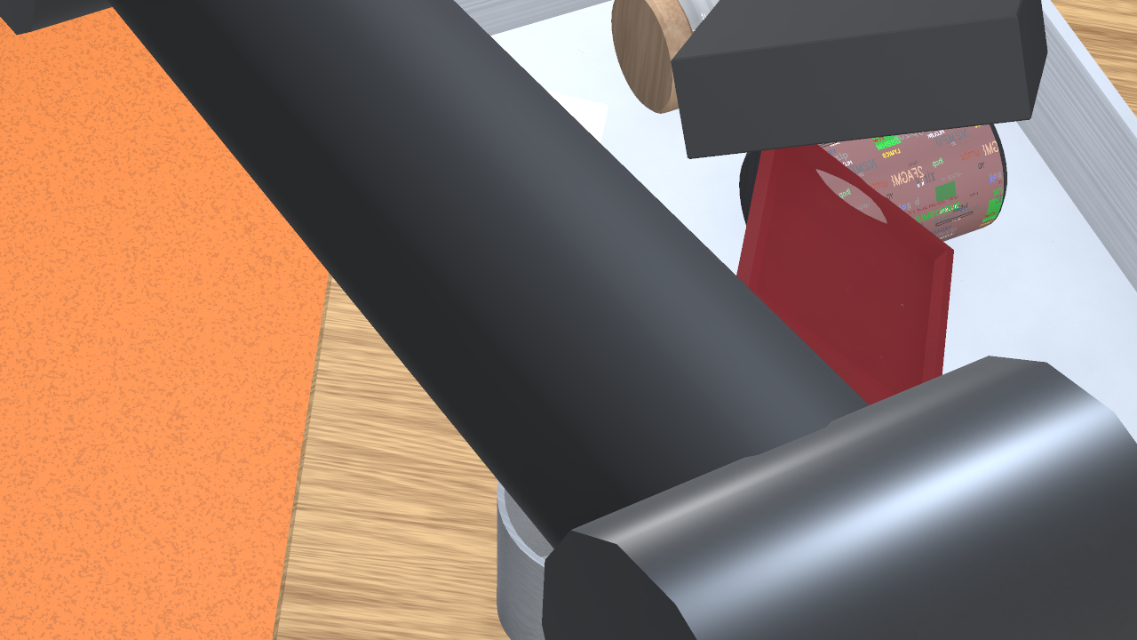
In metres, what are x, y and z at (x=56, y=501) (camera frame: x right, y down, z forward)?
(-0.384, 0.136, 1.919)

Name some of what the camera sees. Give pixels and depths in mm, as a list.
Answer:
- tray (847, 274): 1150 mm

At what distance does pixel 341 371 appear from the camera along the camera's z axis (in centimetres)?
117.8

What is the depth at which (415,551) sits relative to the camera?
44.54 inches

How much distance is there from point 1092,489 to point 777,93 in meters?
0.652

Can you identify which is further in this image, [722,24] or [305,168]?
[722,24]

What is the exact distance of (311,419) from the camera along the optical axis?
1162 millimetres

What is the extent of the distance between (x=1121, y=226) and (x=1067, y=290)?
41 mm

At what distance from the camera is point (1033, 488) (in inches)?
18.58

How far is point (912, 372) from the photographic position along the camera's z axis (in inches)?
44.76

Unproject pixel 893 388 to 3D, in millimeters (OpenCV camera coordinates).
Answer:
(142, 30, 1119)

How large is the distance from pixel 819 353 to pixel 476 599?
18.5 centimetres

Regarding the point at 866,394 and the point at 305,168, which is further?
the point at 866,394

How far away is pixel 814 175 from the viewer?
3.877 feet

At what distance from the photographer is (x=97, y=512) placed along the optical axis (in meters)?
1.919

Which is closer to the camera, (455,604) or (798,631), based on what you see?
(798,631)

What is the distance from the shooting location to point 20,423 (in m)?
1.952

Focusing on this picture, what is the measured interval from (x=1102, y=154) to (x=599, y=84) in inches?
9.92
